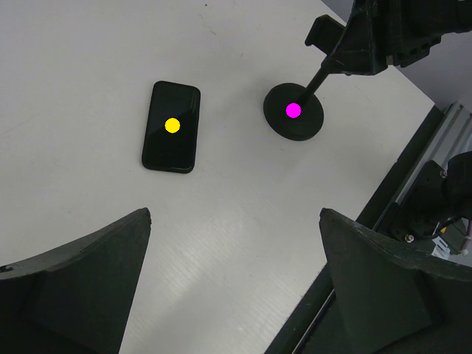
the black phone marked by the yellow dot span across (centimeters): 7
